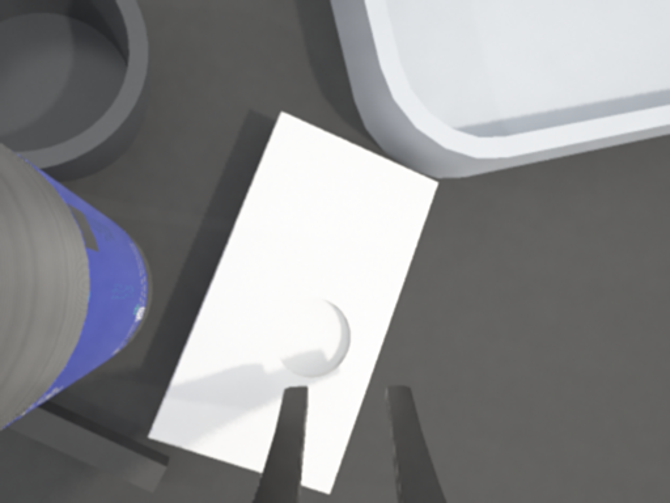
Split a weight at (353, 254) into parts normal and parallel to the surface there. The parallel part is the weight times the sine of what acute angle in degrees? 0
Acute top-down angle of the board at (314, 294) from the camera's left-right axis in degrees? 69
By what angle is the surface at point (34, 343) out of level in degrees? 69
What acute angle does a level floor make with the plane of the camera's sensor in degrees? 14
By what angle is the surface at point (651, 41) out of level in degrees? 0
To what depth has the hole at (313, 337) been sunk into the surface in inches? 0.2
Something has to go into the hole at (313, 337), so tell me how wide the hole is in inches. 1.0
